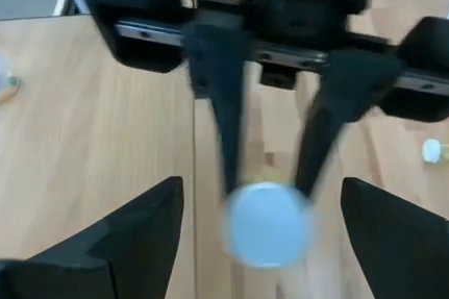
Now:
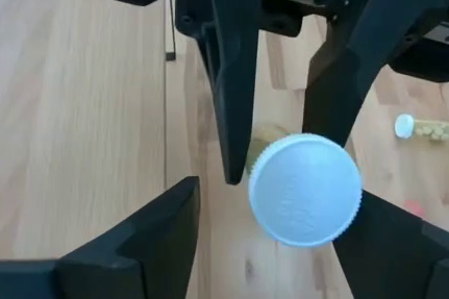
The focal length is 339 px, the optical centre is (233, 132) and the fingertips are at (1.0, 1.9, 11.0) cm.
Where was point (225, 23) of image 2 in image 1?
[220, 93]
